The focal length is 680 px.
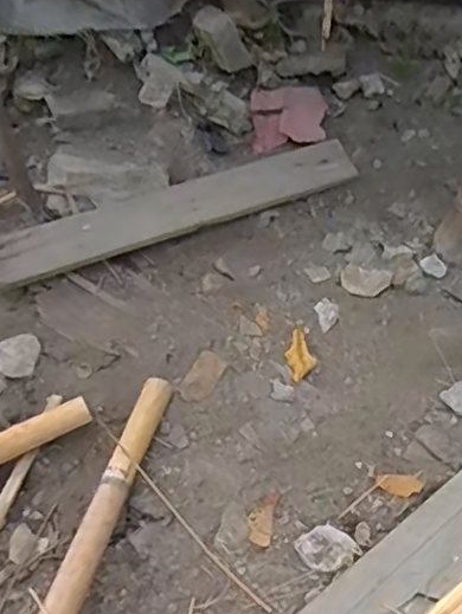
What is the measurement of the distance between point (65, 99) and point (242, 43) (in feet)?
1.039

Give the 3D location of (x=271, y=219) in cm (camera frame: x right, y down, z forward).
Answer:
(6.8, -13.8, 110.3)

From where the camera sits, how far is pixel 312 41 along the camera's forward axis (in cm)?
121.9

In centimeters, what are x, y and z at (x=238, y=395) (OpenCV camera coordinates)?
(1.2, 12.5, 93.4)

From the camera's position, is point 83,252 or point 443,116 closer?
point 83,252

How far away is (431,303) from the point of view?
3.327 ft

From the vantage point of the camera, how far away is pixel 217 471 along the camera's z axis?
2.881 feet

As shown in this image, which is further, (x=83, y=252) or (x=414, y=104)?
(x=414, y=104)

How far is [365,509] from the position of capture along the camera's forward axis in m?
0.844

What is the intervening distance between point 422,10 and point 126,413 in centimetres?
88.4

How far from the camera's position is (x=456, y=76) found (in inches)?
47.56

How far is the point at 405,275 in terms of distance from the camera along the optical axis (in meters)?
1.035

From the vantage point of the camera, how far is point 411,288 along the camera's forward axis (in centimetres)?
102.7

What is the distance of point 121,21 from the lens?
122.2cm

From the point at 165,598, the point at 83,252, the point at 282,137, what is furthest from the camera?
the point at 282,137

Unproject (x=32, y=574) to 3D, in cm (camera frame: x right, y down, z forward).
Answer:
(-24.4, 33.1, 82.2)

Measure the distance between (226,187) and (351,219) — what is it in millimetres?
210

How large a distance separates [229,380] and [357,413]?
0.184 m

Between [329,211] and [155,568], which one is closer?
[155,568]

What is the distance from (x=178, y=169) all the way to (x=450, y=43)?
0.538 metres

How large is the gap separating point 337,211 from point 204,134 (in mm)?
272

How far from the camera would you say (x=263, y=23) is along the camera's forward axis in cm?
119.5

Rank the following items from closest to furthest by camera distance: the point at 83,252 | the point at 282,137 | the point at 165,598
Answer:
the point at 165,598
the point at 83,252
the point at 282,137
